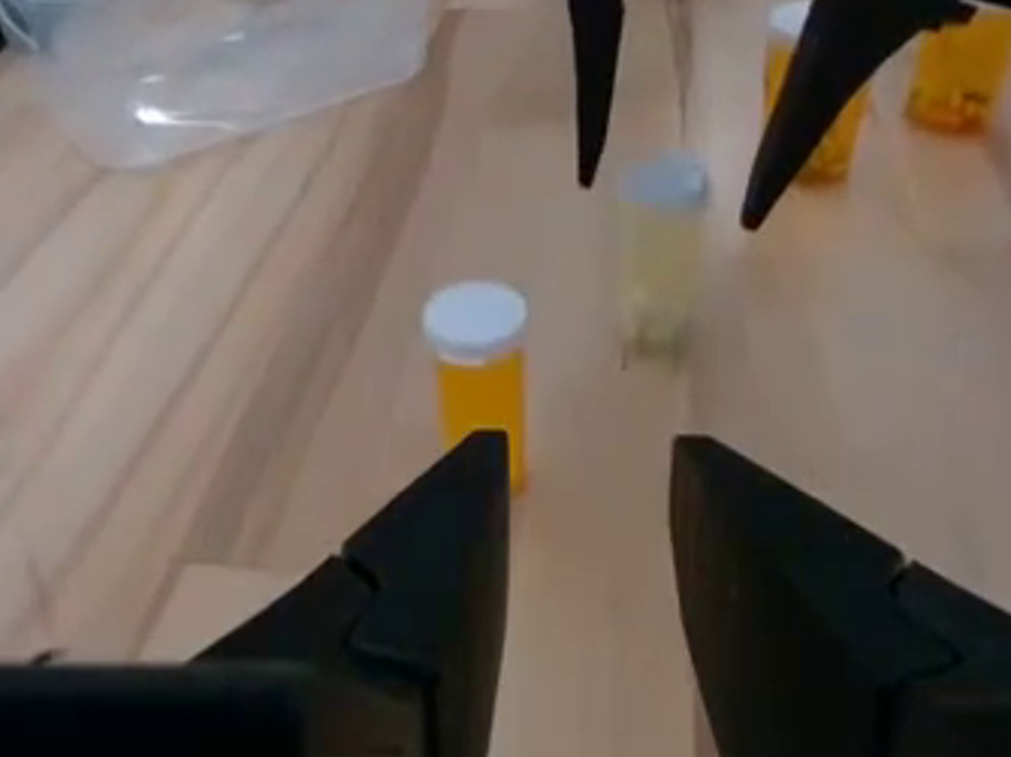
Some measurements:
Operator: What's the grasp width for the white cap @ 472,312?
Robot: 2.6 cm
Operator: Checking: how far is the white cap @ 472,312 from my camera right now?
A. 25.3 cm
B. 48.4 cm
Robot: A. 25.3 cm
